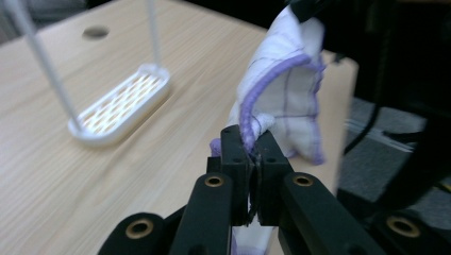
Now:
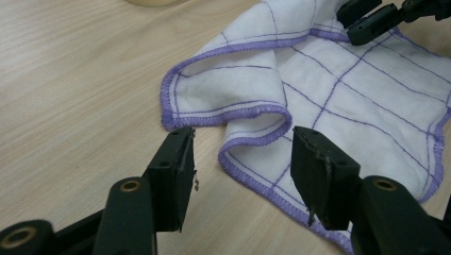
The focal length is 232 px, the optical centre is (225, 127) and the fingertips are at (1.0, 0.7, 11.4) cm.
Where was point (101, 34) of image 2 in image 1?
[74, 187]
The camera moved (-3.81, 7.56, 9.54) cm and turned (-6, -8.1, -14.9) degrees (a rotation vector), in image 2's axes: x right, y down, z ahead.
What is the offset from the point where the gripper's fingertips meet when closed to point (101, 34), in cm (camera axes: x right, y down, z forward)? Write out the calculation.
Same point in image 1: (74, 187)
Lens distortion: small
Without the rotation = (74, 187) rotated by (6, 8.1, 14.9) degrees = (112, 125)
Disparity in y = 125 - 34 = 91 px
Pixels from centre = 125 - 127 = -2 px
Depth = (focal length * move down - pixels from centre * move ahead) / disparity = (232 * 7.56 - (-2) * 9.54) / 91 = (1753.92 - (-19.08)) / 91 = 1773 / 91 = 19.5 cm
Right of the camera ≈ -10.6 cm
Down from the camera ≈ -7.9 cm
Offset = (right, down, depth) - fingertips = (-10.6, -7.9, 19.5) - (1.0, 0.7, 11.4) = (-11.6, -8.6, 8.1) cm
Between the fingers? no
